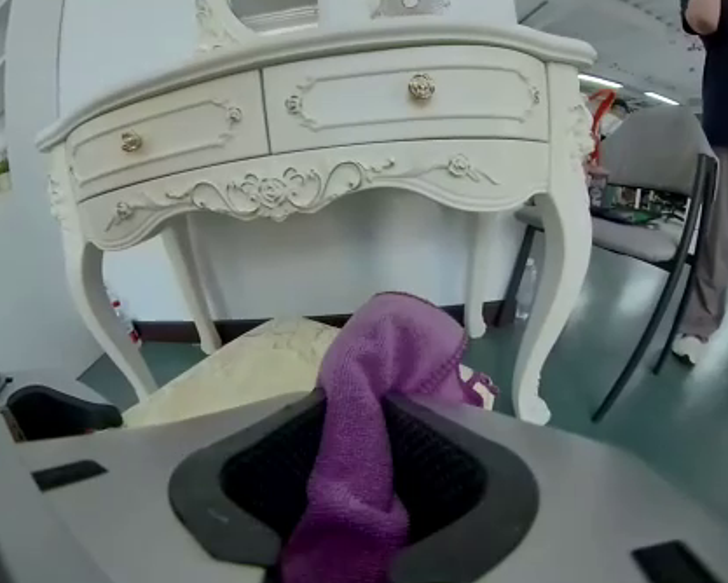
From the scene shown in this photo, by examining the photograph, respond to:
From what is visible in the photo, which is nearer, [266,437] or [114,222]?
[266,437]

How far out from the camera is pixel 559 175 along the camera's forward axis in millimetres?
318

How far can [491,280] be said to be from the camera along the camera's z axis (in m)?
0.867

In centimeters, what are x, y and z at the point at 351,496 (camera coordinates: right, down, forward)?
(-0.4, 8.3, 9.3)

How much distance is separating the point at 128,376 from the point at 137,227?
1.301 feet

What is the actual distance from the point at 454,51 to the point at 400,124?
0.118 meters

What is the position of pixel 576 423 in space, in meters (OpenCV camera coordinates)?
(0.529, 0.342, 0.532)

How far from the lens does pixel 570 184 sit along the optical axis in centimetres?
32.0

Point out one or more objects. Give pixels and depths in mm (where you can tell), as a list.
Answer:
- grey chair [627,240]
- purple cloth [377,416]: 104 mm

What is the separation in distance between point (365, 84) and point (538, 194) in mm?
309

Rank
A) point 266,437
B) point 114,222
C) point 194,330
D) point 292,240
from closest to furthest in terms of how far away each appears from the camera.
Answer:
point 266,437
point 114,222
point 292,240
point 194,330

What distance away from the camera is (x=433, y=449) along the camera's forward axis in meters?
0.079

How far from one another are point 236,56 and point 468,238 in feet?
2.396

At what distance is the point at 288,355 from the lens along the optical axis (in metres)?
0.230

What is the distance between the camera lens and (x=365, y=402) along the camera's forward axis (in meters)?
0.104

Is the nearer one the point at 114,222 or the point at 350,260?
the point at 114,222

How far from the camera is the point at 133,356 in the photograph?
0.486 m

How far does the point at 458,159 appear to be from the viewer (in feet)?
0.958
